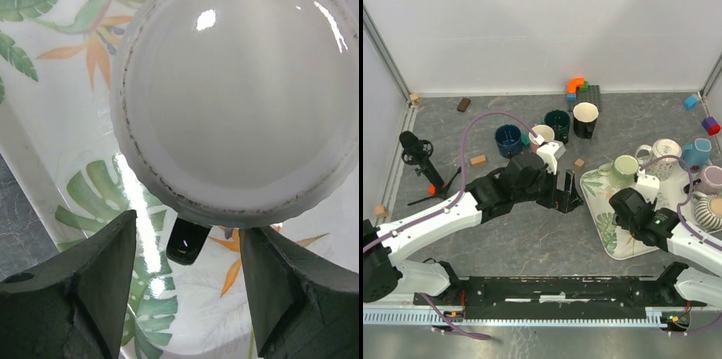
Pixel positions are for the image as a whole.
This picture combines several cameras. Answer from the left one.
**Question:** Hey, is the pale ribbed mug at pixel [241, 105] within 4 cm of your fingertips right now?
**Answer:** no

